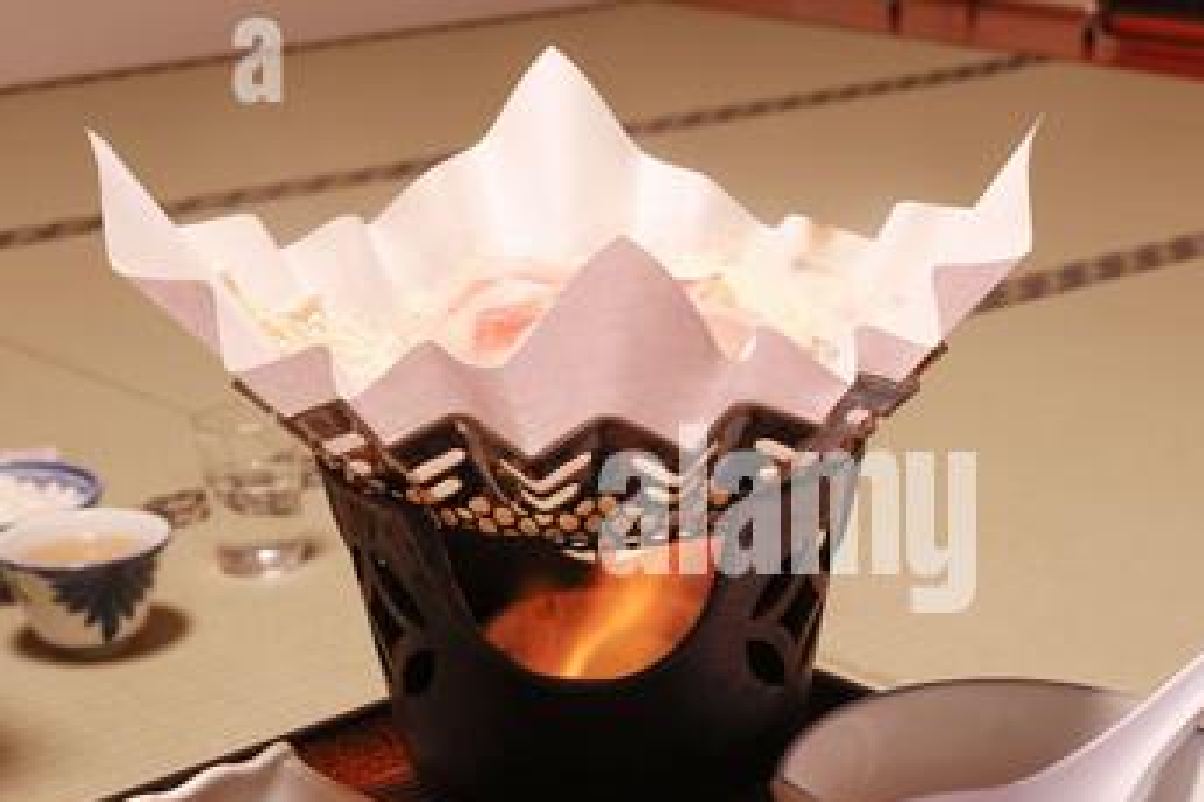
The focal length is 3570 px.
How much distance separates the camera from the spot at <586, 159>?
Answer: 101.1 cm.
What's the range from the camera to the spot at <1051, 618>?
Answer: 138.2 cm.
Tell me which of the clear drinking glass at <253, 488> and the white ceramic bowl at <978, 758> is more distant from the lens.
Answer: The clear drinking glass.
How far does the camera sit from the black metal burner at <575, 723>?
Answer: 93.1 cm.
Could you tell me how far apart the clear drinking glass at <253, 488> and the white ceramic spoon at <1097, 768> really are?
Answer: 61.0 cm.
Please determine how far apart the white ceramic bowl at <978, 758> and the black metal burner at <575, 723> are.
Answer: 11.7 cm.
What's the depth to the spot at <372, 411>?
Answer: 88.7 cm.
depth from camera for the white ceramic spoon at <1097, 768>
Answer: 95.3 cm.
